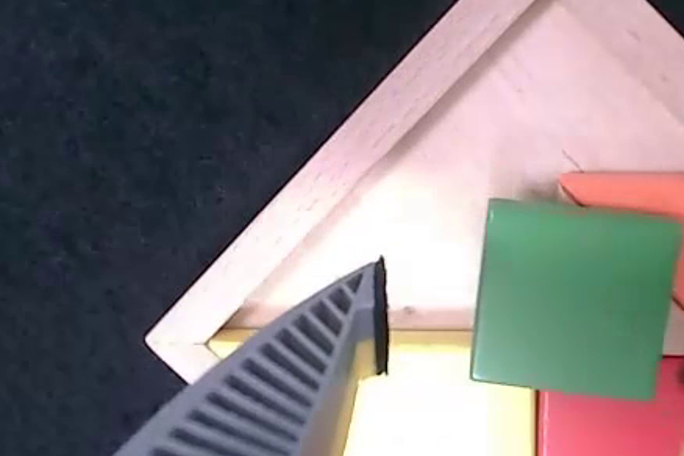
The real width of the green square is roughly 3.4 cm.
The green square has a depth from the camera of 12.8 cm.
